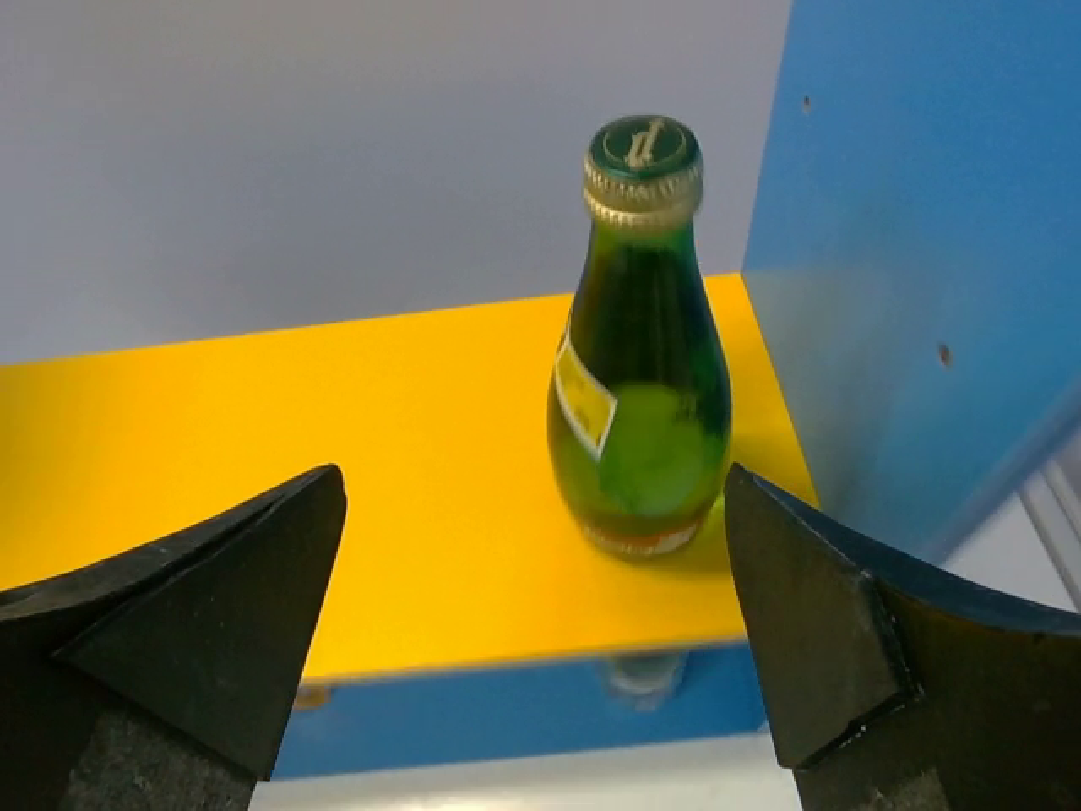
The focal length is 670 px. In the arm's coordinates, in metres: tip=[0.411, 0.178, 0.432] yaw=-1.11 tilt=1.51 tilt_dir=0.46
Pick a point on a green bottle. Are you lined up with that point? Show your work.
Green bottle: pixel (639, 396)
Going straight down, the gripper lands at: (616, 766)
Gap right in the image ~ 0.027 m
Gap up in the image ~ 0.049 m
Image right, in the arm's axes = (cos(yaw), sin(yaw)) = (cos(-1.11), sin(-1.11)) = (0.445, -0.896)
Image up, in the arm's axes = (-sin(yaw), cos(yaw)) = (0.896, 0.445)
Move = gap right * image right + gap up * image up = 0.027 * (0.445, -0.896) + 0.049 * (0.896, 0.445) = (0.056, -0.002) m
Goal = tip + move = (0.411, 0.178) + (0.056, -0.002) = (0.467, 0.176) m
Distance to move = sqrt(0.056**2 + (-0.002)**2) = 0.056 m
Lined up (within 0.02 m)? 0.056 >= 0.02, so no
